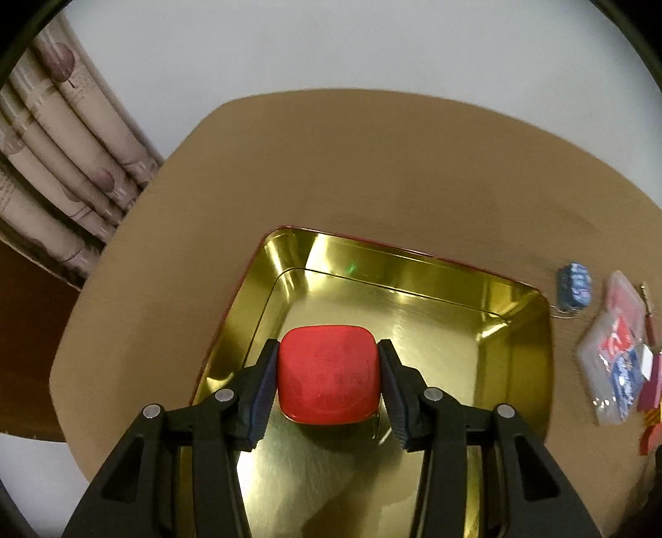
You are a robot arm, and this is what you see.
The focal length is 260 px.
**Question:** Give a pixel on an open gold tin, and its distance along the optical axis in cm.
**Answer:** x=435, y=306, 16.1 centimetres

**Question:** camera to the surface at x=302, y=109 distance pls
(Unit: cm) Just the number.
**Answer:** 28.9

